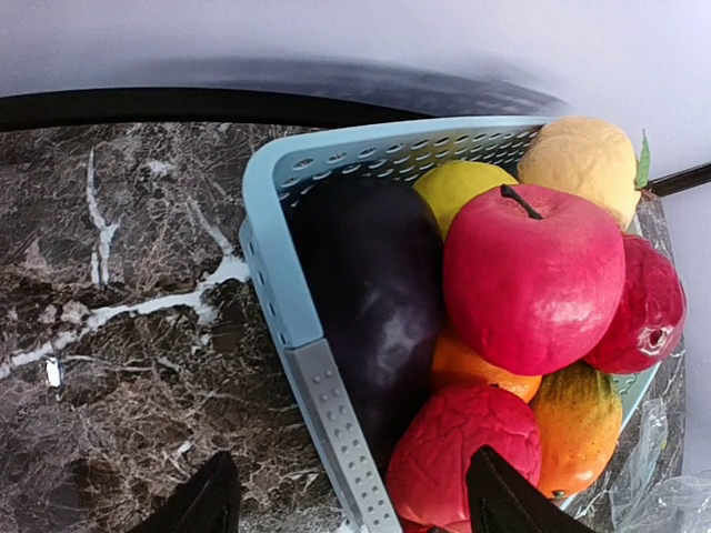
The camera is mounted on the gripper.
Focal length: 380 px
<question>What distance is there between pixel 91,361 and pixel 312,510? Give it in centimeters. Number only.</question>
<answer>14.0</answer>
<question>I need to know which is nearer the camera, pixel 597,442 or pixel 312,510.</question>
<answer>pixel 597,442</answer>
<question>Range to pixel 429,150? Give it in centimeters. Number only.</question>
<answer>17.6</answer>
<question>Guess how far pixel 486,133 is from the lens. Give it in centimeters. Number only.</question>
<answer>18.2</answer>
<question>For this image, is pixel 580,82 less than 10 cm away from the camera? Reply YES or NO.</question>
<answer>NO</answer>
